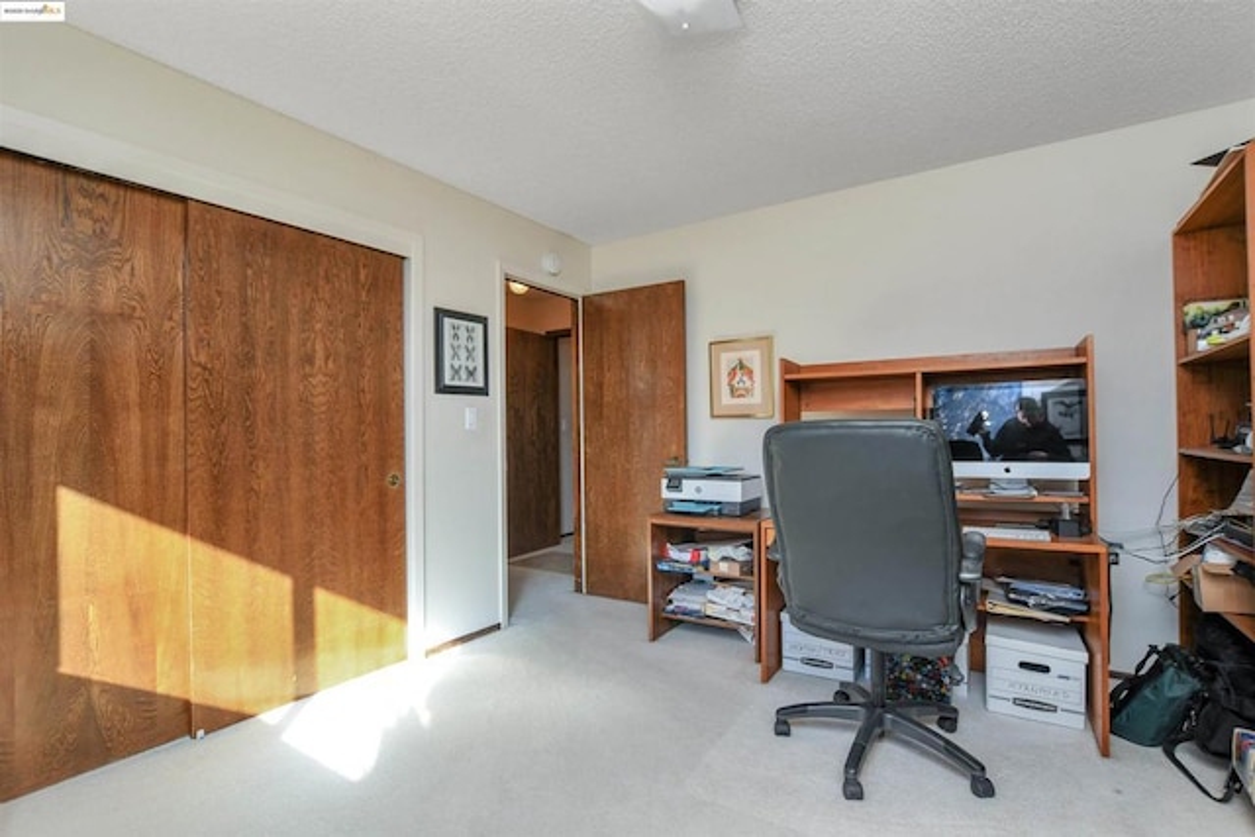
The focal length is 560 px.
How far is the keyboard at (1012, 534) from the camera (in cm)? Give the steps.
Edge pixels: (962, 531), (1050, 534)
Actual span ~ 33.3 cm
Span in the image = sqrt((1050 - 962)**2 + (534 - 531)**2) = 88 px
Depth = focal length * actual span / span in the image = 560 * 33.3 / 88 = 211.9 cm
